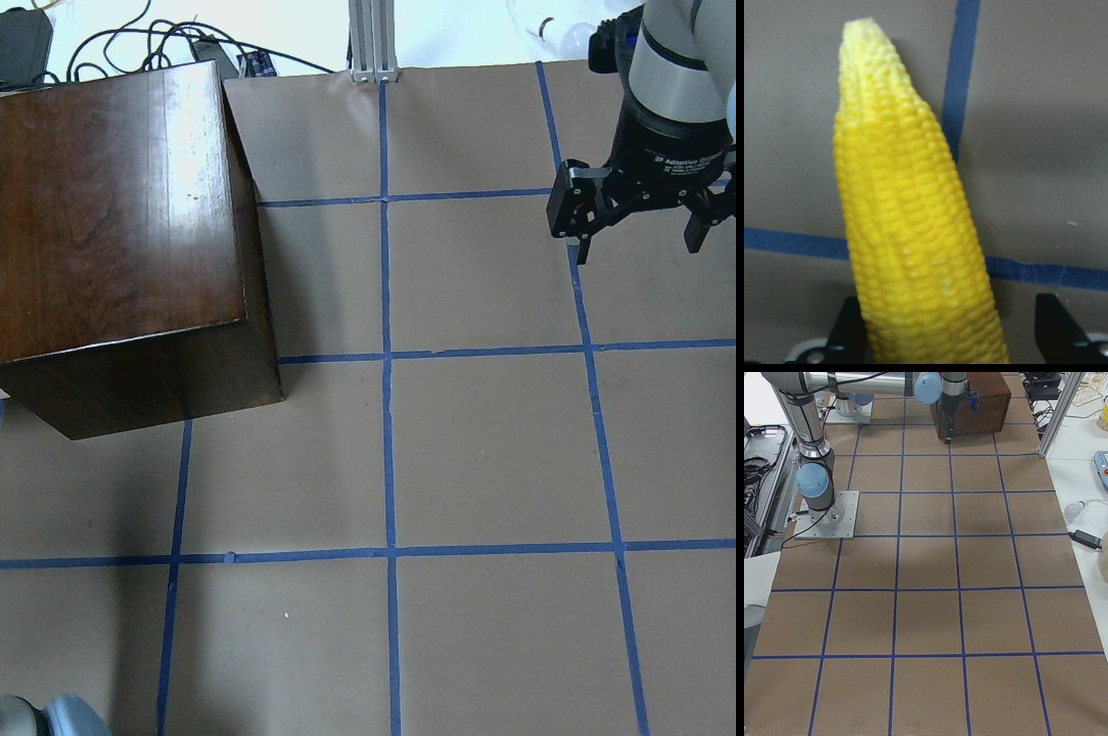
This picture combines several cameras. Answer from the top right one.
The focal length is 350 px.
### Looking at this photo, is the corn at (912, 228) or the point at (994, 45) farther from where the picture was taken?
the point at (994, 45)

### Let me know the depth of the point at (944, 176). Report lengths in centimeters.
11.7 cm

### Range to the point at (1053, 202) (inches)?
6.2 in

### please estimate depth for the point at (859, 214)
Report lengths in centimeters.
11.4 cm

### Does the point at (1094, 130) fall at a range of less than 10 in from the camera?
yes

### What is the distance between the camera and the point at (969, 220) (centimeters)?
12.4 cm

